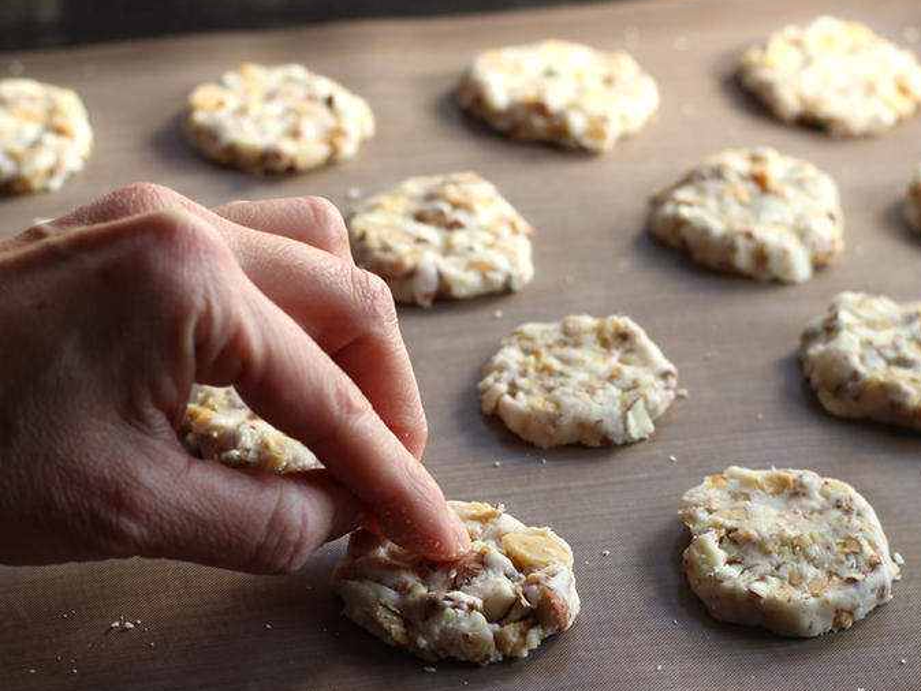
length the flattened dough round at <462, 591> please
2.3 in.
